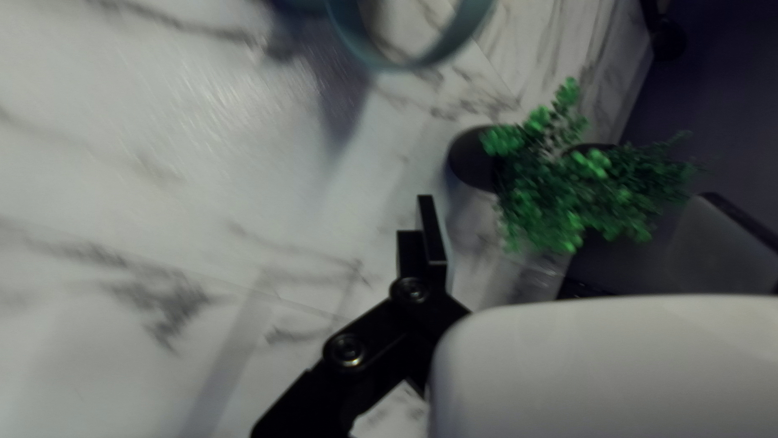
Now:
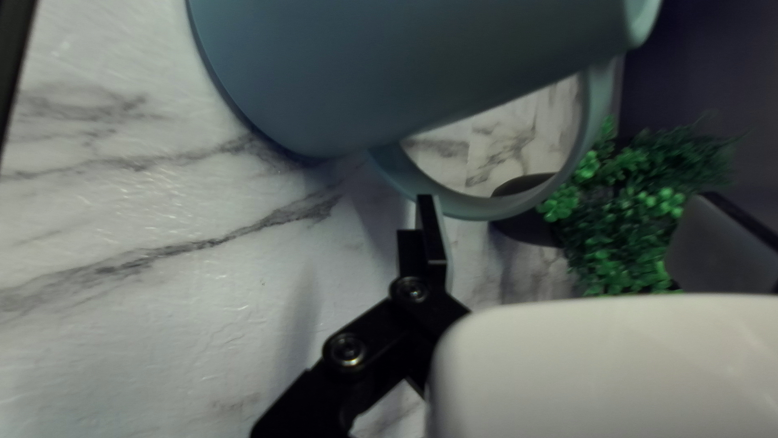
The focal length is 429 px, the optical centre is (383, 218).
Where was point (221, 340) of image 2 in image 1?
[161, 111]
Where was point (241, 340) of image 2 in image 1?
[178, 122]
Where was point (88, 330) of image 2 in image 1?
[54, 38]
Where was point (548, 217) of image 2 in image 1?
[488, 149]
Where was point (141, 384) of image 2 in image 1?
[84, 105]
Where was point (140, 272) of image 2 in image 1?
[109, 18]
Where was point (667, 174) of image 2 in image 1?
[633, 181]
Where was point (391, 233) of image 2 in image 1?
[343, 113]
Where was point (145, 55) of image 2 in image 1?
out of view
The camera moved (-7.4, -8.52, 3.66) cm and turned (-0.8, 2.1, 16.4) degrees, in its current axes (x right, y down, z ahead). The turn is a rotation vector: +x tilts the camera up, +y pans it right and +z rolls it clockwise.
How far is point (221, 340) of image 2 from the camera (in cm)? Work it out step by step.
Same point in image 1: (161, 111)
Lens distortion: small
Corrected for the turn = (161, 111) rotated by (0.8, -2.1, -16.4) degrees = (117, 173)
Shift in y = 173 - 340 = -167 px
Pixels from centre = 173 - 218 = -45 px
Depth = (focal length * move down - pixels from centre * move ahead) / shift = (429 * (-8.52) - (-45) * 3.66) / (-167) = (-3655.08 - (-164.7)) / (-167) = -3490.38 / (-167) = 20.9 cm
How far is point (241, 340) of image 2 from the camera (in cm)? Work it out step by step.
Same point in image 1: (178, 122)
Lens distortion: small
Corrected for the turn = (178, 122) rotated by (0.8, -2.1, -16.4) degrees = (138, 179)
Shift in y = 179 - 340 = -161 px
Pixels from centre = 179 - 218 = -39 px
Depth = (focal length * move down - pixels from centre * move ahead) / shift = (429 * (-8.52) - (-39) * 3.66) / (-161) = (-3655.08 - (-142.74)) / (-161) = -3512.34 / (-161) = 21.8 cm
